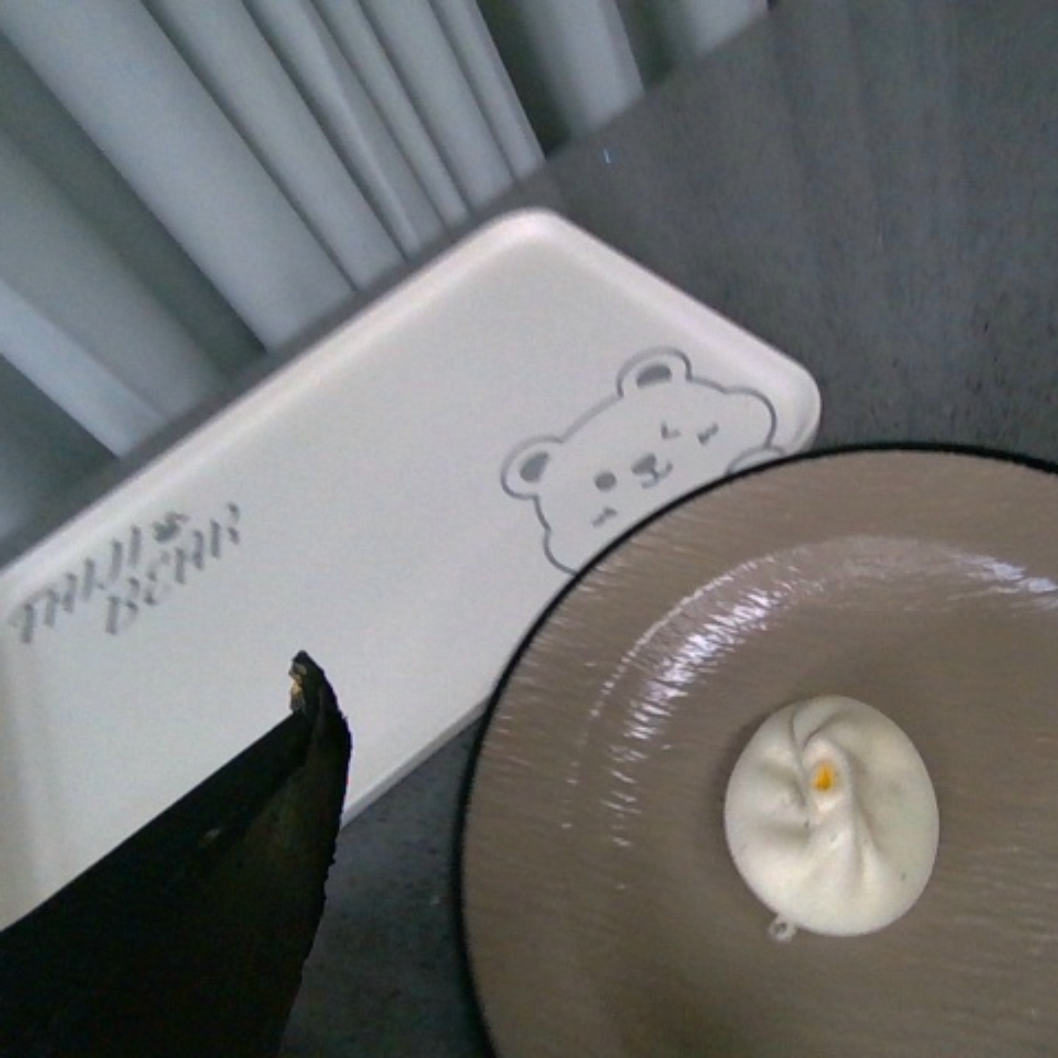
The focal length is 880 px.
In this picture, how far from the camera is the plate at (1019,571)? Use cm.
around 24.8 centimeters

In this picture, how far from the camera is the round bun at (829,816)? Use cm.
around 20.6 centimeters

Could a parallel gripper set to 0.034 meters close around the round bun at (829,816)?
nope

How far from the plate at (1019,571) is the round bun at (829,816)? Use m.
around 0.094 meters

